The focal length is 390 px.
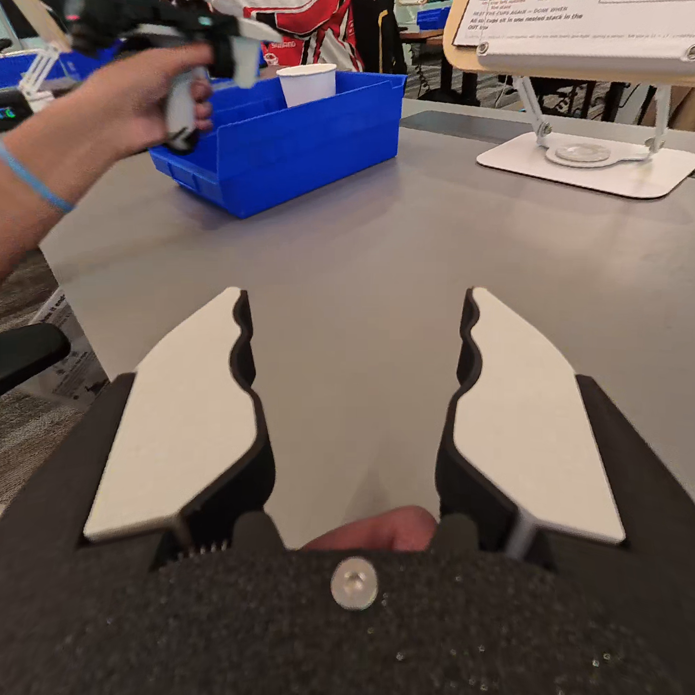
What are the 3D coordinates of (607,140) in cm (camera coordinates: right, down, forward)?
(36.1, -28.7, 50.0)

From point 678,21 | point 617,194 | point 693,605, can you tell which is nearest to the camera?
point 693,605

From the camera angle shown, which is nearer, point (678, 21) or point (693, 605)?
point (693, 605)

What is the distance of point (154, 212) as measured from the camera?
48.1 centimetres

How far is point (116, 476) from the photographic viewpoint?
69 millimetres

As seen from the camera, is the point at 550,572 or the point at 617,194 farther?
the point at 617,194

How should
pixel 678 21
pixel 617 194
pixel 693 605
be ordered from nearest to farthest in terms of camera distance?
1. pixel 693 605
2. pixel 678 21
3. pixel 617 194

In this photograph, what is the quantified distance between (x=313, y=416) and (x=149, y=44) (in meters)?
0.388

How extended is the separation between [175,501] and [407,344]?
0.214 meters

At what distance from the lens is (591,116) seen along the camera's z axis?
2.484 meters

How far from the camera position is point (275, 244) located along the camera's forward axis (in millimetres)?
388

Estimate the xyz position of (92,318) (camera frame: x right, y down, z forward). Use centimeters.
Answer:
(-21.1, -2.6, 32.8)

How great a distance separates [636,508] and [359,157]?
52.7 centimetres

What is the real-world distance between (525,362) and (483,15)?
491 mm

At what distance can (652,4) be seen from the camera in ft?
0.978

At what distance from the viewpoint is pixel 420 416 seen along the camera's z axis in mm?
223

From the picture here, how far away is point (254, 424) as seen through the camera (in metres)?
0.077

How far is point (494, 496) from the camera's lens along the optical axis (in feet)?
0.217

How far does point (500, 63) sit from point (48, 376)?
0.833 meters

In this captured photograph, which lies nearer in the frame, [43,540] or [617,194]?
[43,540]

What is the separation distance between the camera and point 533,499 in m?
0.064

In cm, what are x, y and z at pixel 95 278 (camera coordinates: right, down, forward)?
(-24.1, -6.8, 37.5)

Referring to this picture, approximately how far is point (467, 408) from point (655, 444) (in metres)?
0.177
